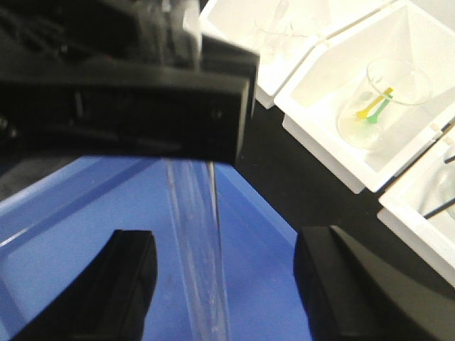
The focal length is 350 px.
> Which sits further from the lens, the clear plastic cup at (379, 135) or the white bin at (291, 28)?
the white bin
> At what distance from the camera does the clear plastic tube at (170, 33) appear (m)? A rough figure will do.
0.10 metres
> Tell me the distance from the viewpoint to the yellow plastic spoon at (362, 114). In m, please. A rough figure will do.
0.44 metres
